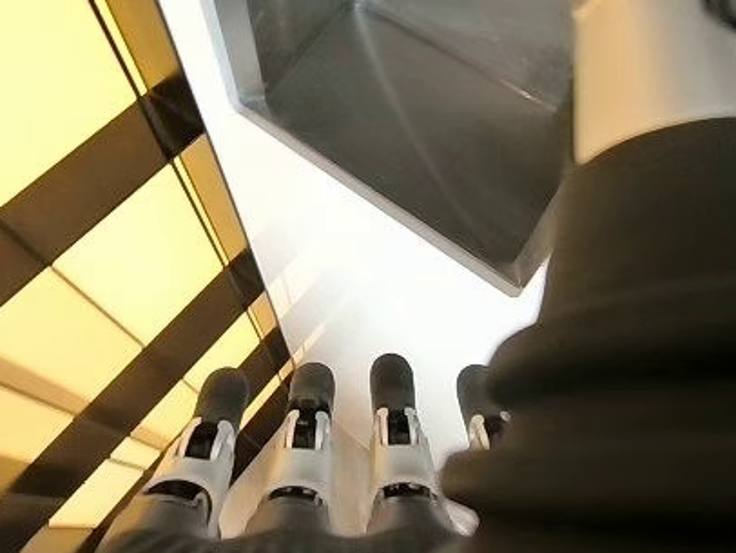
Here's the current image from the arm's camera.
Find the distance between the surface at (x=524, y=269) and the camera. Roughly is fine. Around 58 centimeters
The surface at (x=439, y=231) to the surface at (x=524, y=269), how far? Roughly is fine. Around 10 centimeters
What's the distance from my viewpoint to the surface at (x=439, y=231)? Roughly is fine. Around 61 centimeters
